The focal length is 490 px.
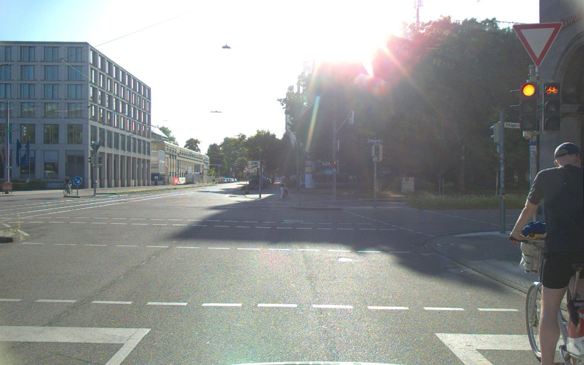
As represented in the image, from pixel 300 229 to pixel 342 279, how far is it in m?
8.03

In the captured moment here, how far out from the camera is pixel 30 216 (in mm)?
19932

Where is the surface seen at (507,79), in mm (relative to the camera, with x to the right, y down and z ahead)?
(18628, -8430, 43418)

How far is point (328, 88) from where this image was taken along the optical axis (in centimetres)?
4670

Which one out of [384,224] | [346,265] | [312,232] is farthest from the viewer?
[384,224]

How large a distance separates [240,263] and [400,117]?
35.2 m

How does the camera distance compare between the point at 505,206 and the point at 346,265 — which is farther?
the point at 505,206

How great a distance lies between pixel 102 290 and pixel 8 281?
1.70m

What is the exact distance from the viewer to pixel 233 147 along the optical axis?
78844mm

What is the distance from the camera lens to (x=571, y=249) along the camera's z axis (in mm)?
3560

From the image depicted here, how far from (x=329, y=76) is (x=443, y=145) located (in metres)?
13.8

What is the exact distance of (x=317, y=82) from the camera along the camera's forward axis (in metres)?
48.7

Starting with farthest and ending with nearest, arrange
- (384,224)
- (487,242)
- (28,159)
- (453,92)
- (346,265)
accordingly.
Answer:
1. (28,159)
2. (453,92)
3. (384,224)
4. (487,242)
5. (346,265)

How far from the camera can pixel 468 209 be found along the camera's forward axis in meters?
24.1

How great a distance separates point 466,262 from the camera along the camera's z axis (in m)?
9.93

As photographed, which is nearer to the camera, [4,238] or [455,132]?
[4,238]

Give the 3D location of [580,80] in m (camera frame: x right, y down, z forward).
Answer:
(7.84, -2.62, 13.56)

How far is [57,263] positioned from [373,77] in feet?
126

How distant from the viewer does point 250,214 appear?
21051mm

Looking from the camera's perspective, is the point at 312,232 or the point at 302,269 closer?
the point at 302,269

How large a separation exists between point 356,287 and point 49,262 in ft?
18.5

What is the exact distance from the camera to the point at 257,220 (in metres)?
18.6

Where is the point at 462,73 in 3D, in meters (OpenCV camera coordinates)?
(14.27, -8.71, 42.36)
